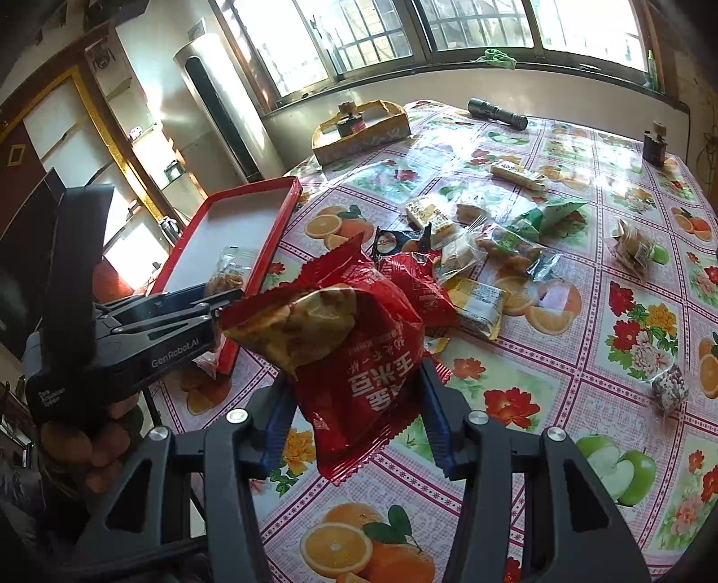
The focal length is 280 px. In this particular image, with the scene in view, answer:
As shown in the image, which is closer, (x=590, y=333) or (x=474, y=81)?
(x=590, y=333)

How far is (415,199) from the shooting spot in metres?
0.349

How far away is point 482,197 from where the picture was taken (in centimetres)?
28.3

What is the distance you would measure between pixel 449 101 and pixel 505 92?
0.956 ft

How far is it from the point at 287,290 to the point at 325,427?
5.2 cm

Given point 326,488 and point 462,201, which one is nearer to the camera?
point 326,488

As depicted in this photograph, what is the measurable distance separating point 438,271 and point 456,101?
125.4cm

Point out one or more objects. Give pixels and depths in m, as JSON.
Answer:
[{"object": "red snack bag", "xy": [354, 354], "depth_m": 0.096}, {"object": "tablecloth", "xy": [584, 359], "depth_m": 0.152}]

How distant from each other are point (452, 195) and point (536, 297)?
0.190 meters

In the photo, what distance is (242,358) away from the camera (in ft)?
0.871

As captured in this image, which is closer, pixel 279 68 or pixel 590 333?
pixel 590 333

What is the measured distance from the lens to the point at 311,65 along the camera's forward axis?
4.641ft

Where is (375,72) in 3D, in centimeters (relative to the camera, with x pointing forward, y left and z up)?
(121.9, -11.5, 129.8)

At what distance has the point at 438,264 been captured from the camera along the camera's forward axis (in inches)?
9.40

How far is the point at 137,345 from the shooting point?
0.332ft

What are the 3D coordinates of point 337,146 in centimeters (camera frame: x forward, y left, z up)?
(43.3, 3.2, 26.1)

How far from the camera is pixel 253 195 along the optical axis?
0.409m

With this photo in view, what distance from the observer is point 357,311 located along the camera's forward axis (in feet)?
0.313
